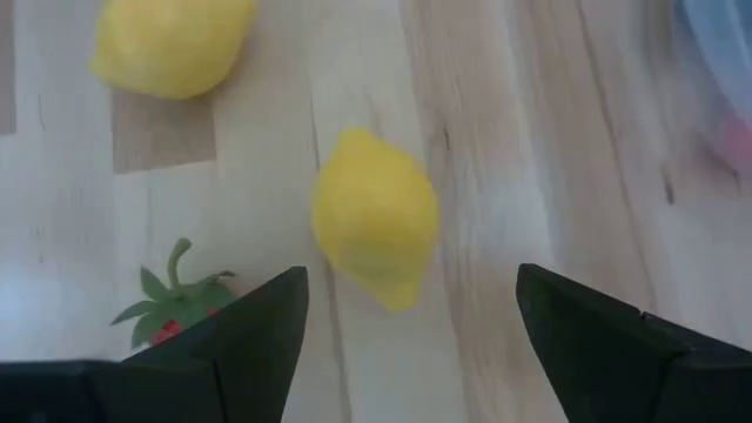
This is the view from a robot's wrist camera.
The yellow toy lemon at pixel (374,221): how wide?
About 4.6 cm, judging by the image.
